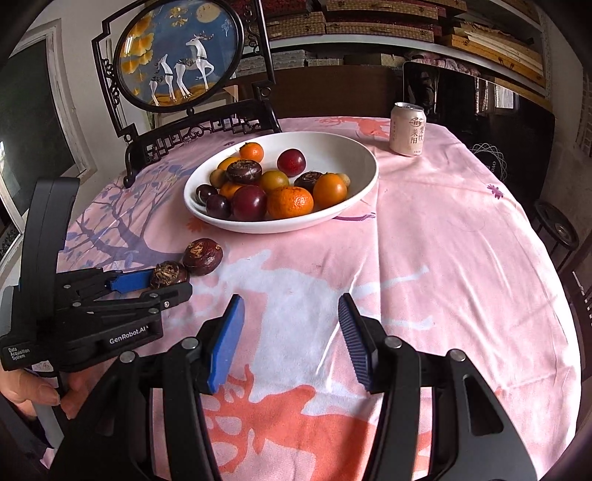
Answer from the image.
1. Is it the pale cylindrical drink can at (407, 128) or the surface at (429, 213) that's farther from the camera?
It would be the pale cylindrical drink can at (407, 128).
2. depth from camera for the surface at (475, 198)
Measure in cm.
About 23.0 centimetres.
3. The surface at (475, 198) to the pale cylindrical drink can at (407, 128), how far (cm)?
Roughly 16.1 centimetres in a straight line.
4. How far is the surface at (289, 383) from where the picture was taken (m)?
Roughly 0.130 metres.
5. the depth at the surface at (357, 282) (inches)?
Close to 7.1 inches.
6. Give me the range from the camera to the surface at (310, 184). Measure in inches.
9.8 inches from the camera.
